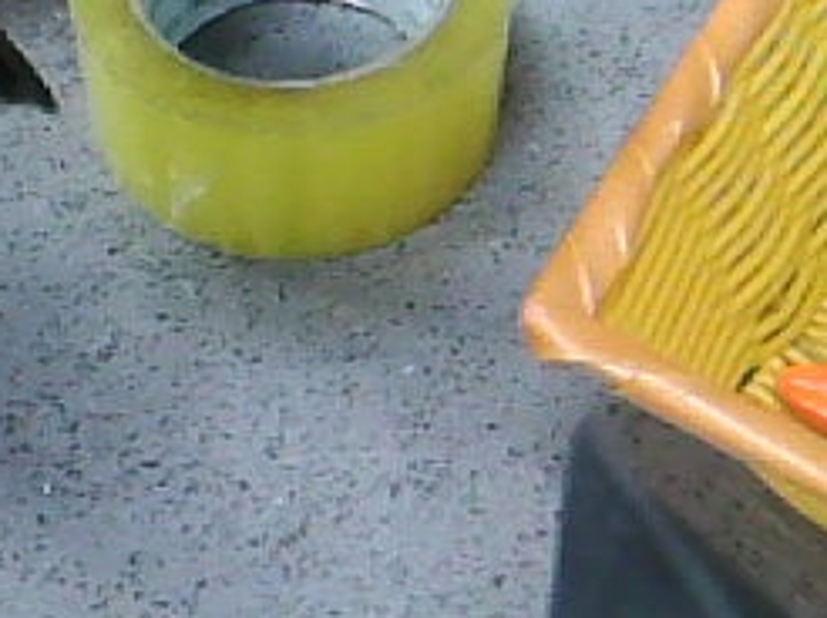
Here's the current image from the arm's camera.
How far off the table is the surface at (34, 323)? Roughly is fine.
About 0 centimeters.
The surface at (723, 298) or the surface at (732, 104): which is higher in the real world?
The surface at (732, 104).
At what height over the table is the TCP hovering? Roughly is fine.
About 22 centimeters.
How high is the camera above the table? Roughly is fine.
About 33 centimeters.
